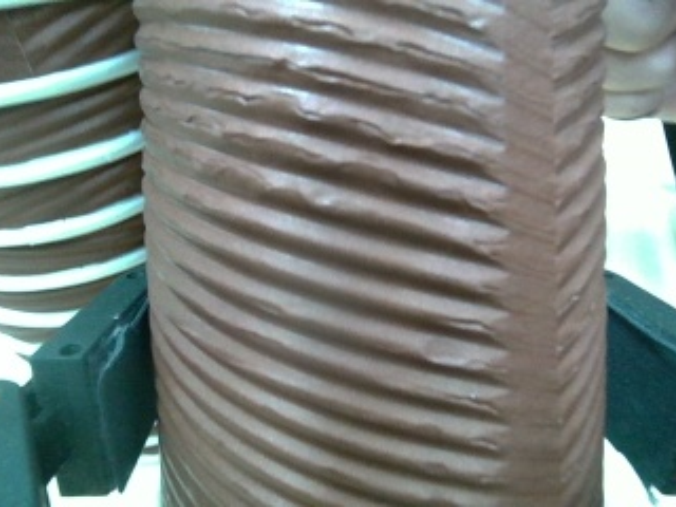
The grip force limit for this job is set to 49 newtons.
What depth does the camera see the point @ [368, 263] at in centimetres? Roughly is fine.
5
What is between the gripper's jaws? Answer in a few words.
A brown ridged cylindrical object
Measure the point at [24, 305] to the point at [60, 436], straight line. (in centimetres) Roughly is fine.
6
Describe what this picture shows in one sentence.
A brown ridged cylindrical object sits between two dark gripper jaws, with a brown and white striped object behind it on the left and part of a hand at the upper right.
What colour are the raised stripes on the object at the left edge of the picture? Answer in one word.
White
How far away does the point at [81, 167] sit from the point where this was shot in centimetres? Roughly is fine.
9
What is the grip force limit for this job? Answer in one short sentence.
The grip force limit is 49 newtons.
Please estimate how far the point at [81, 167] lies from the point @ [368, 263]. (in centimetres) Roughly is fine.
7
